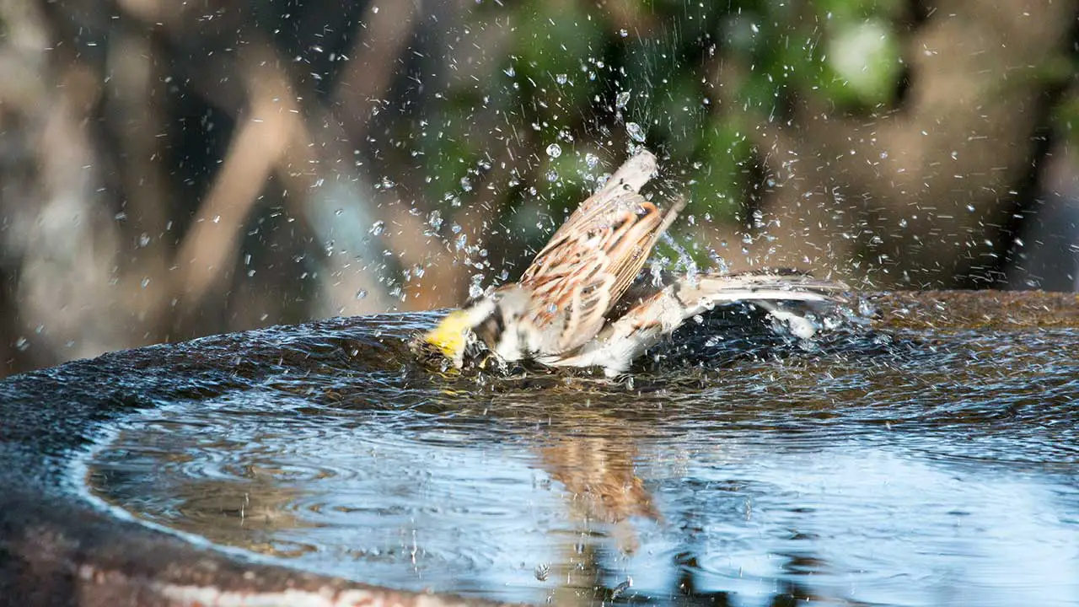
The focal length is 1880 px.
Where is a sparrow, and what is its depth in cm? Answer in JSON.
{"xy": [605, 288], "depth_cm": 59.3}
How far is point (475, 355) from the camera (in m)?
0.601
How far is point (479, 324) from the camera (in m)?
0.601
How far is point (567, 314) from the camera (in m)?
0.594
